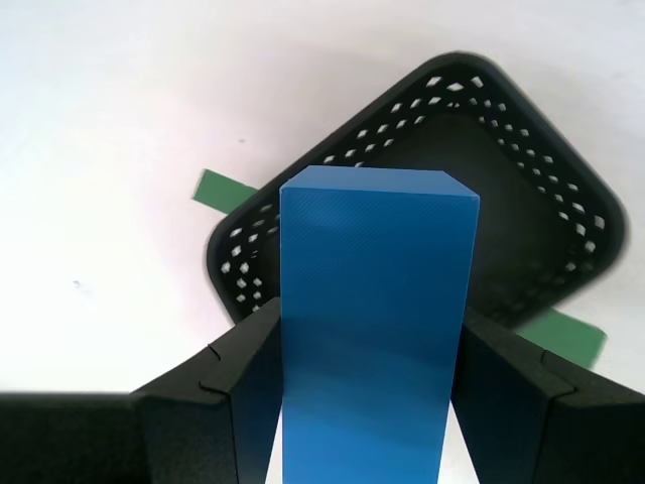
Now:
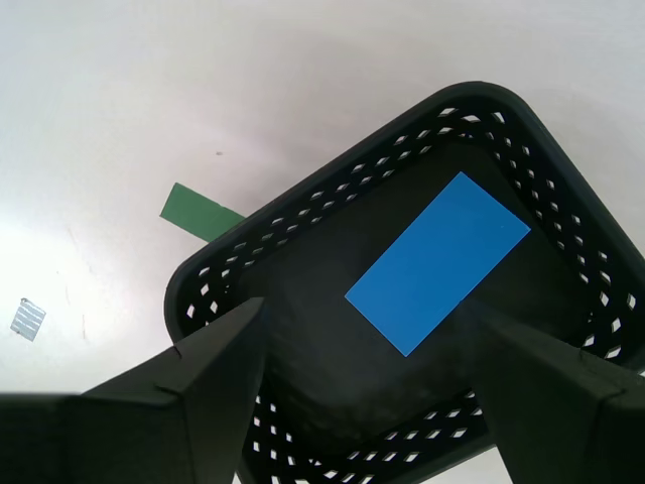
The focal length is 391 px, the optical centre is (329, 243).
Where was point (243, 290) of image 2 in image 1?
[268, 256]
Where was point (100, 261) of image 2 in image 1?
[140, 243]
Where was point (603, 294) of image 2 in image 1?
[579, 226]
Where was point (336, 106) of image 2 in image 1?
[340, 91]
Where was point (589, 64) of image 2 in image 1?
[557, 36]
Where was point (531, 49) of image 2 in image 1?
[507, 28]
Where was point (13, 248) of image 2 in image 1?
[64, 238]
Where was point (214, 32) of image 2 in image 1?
[231, 38]
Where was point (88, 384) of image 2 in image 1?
[134, 352]
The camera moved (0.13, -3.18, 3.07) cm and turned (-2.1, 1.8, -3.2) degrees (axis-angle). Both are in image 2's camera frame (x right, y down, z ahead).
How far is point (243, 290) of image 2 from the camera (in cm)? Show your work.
Same point in image 1: (268, 256)
Lens distortion: small
Without the rotation = (268, 256) rotated by (2.1, -1.8, 3.2) degrees = (255, 238)
Shift in y = 238 - 290 = -52 px
Pixels from centre = 238 - 243 = -5 px
Depth = (focal length · move down - pixels from centre · move ahead) / shift = (391 · (-3.18) - (-5) · 3.07) / (-52) = (-1243.38 - (-15.35)) / (-52) = -1228.03 / (-52) = 23.6 cm
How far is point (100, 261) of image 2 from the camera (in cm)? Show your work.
Same point in image 1: (140, 243)
Lens distortion: small
Without the rotation = (140, 243) rotated by (2.1, -1.8, 3.2) degrees = (125, 217)
Shift in y = 217 - 261 = -44 px
Pixels from centre = 217 - 243 = -26 px
Depth = (focal length · move down - pixels from centre · move ahead) / shift = (391 · (-3.18) - (-26) · 3.07) / (-44) = (-1243.38 - (-79.82)) / (-44) = -1163.56 / (-44) = 26.4 cm
